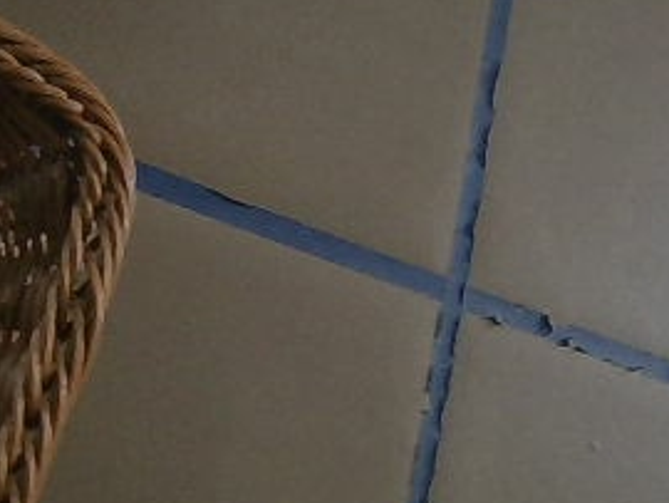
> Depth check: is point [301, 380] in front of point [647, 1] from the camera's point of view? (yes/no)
yes
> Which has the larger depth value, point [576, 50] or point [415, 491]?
point [576, 50]
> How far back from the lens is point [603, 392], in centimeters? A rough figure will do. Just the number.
44
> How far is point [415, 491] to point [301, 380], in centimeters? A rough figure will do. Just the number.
6
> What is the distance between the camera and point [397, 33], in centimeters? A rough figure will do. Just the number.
43
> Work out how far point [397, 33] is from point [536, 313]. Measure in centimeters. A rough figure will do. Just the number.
12
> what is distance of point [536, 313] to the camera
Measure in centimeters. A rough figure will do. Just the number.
44
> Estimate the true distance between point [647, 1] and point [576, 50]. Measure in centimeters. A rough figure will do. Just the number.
5
